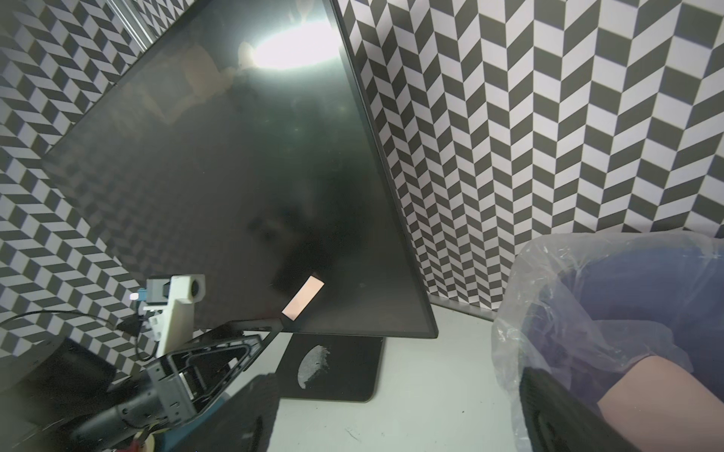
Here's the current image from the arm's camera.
Question: How far is the pinkish sheet at x=658, y=387 from me, looking through this camera? (Unit: millimetres) A rough figure will do. Reply in plain English.
Answer: The depth of the pinkish sheet at x=658, y=387 is 205 millimetres.

Question: Work out how far the pinkish sheet at x=658, y=387 is from the pink sticky note at x=303, y=297. (Unit: millimetres) A rough figure will do. Reply in plain English.
Answer: The segment joining the pinkish sheet at x=658, y=387 and the pink sticky note at x=303, y=297 has a length of 352 millimetres.

Question: What's the range from the camera to the pink sticky note at x=303, y=297? (Unit: millimetres) A rough figure will do. Reply in plain English.
Answer: The pink sticky note at x=303, y=297 has a depth from the camera of 331 millimetres.

Question: How far does the camera sit from the spot at x=536, y=246? (Unit: millimetres) A rough figure will do. Reply in plain English.
Answer: In camera coordinates, the spot at x=536, y=246 has a depth of 257 millimetres.

Question: Give an estimate of the distance between the spot at x=98, y=43 and the spot at x=640, y=107. (Unit: millimetres) A rough figure will do. Reply in plain English.
Answer: In the real scene, the spot at x=98, y=43 and the spot at x=640, y=107 are separated by 882 millimetres, point to point.

Question: Find the distance between the spot at x=161, y=263 and the camera. (Unit: millimetres) A rough figure will do. Reply in plain English.
Answer: The depth of the spot at x=161, y=263 is 425 millimetres.

